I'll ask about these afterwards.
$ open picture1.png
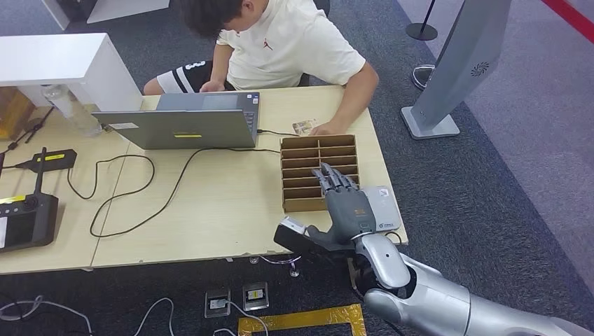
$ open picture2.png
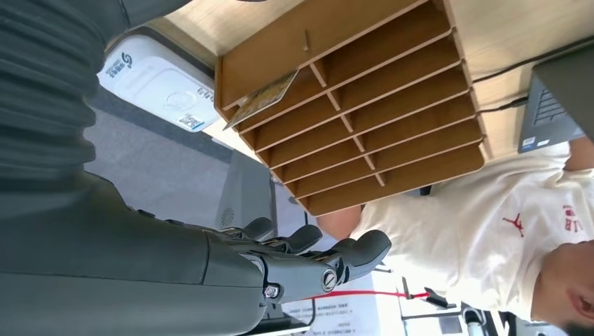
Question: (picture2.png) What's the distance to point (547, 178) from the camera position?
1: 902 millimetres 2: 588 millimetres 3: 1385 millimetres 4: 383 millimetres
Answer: 2

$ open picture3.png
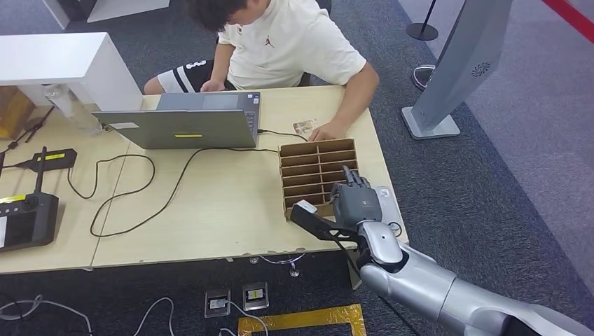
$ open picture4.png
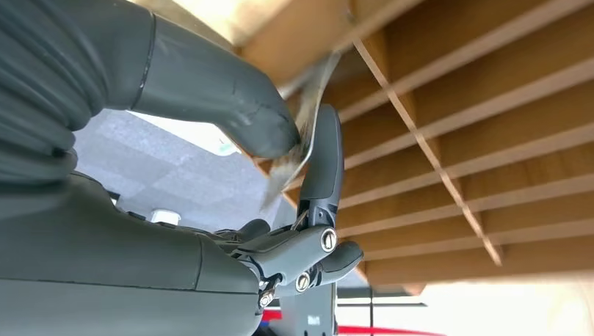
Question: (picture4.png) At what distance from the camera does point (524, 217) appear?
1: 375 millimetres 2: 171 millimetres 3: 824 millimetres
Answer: 2

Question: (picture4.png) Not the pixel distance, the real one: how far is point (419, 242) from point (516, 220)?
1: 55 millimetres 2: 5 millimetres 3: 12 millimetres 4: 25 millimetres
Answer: 1

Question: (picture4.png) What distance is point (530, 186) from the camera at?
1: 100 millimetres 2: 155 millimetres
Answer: 2

